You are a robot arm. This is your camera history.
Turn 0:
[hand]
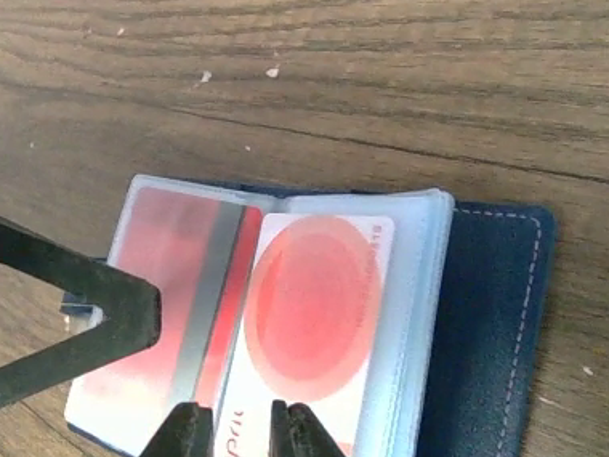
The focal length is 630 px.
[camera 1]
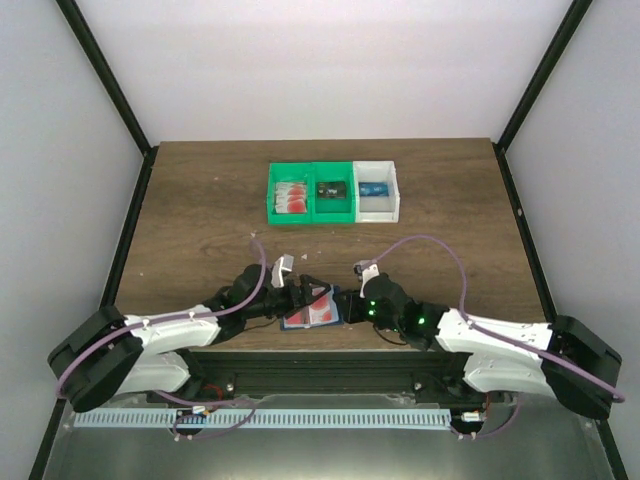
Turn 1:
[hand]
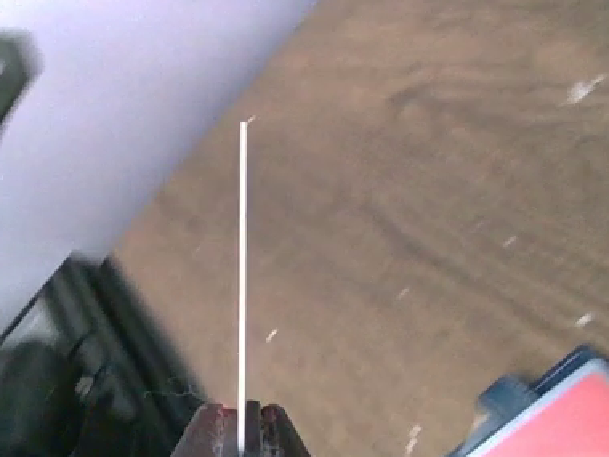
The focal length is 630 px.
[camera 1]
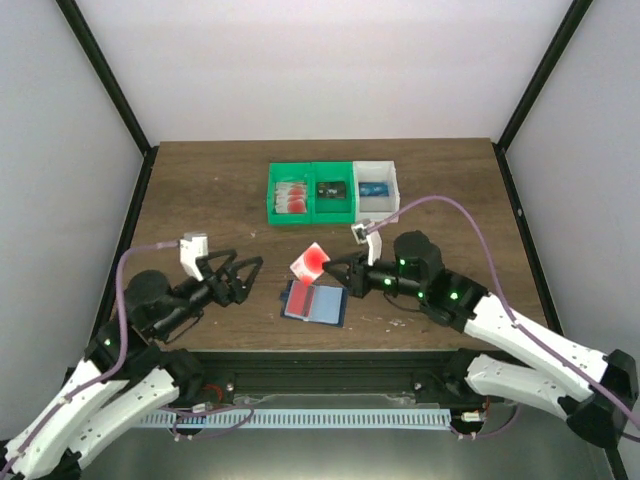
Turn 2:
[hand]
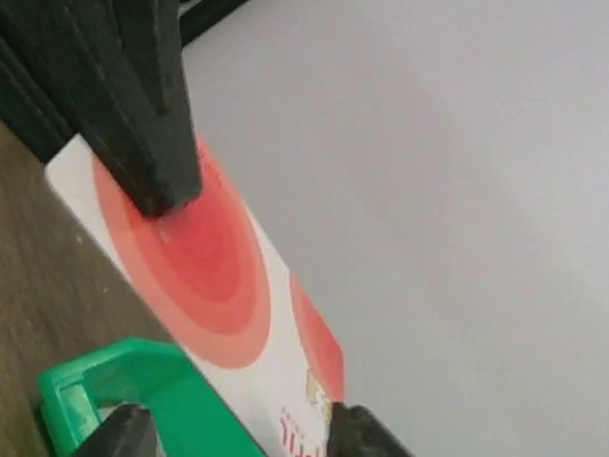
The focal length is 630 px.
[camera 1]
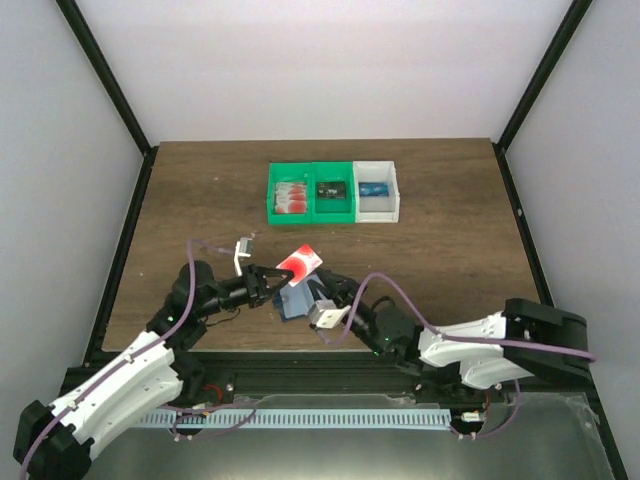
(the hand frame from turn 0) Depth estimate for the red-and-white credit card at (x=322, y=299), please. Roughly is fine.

18 centimeters

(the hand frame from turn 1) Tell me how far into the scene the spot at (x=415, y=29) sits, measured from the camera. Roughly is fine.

57 centimeters

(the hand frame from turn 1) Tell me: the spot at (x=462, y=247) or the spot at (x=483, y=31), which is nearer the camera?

the spot at (x=462, y=247)

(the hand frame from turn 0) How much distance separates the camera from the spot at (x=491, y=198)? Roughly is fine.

18 centimeters

